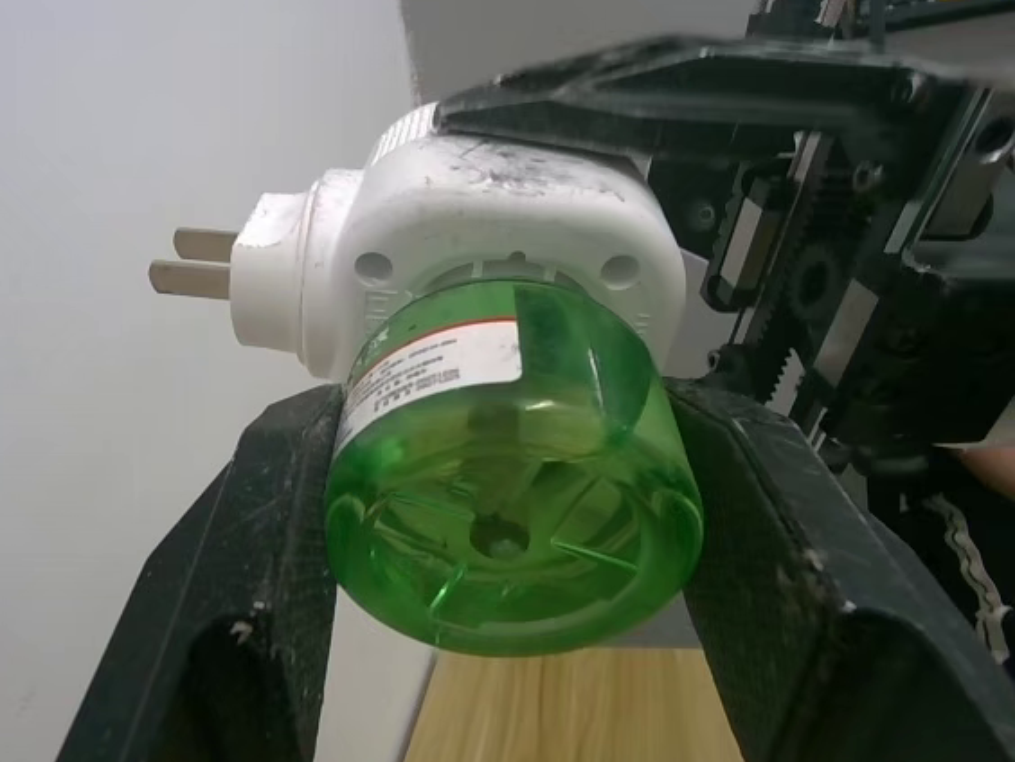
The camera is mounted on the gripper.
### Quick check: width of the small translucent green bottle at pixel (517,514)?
~3.6 centimetres

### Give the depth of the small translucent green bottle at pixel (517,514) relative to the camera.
~7.6 centimetres

